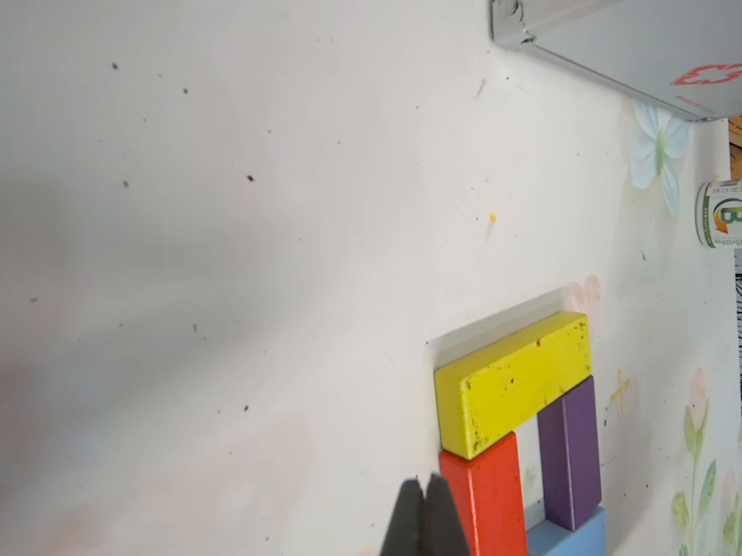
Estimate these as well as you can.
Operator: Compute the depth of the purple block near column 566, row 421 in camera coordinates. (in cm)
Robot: 20.4 cm.
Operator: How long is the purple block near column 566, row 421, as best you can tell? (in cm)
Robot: 6.1 cm.
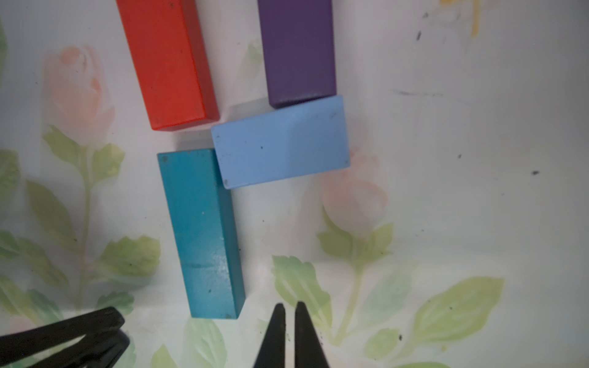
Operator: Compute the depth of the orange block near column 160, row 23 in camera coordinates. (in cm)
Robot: 8.6 cm.
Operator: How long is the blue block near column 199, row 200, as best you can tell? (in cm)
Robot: 8.7 cm.
